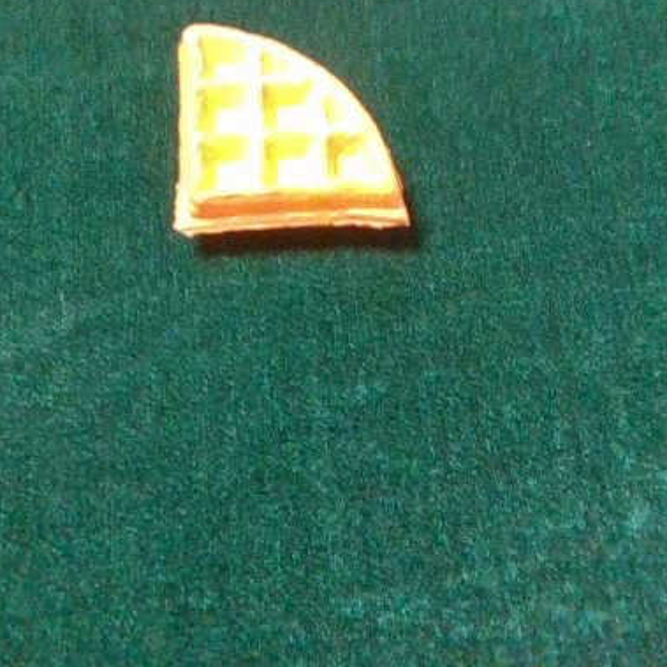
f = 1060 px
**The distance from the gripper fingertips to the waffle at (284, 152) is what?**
~0.276 metres

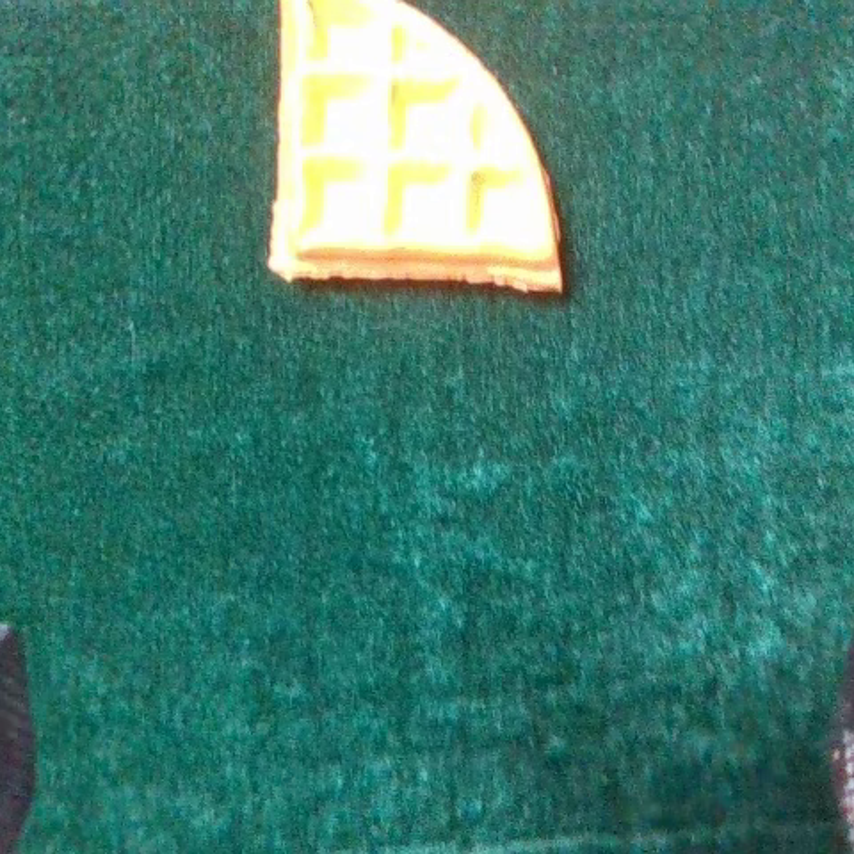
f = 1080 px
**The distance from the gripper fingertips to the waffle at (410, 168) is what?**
~0.210 metres

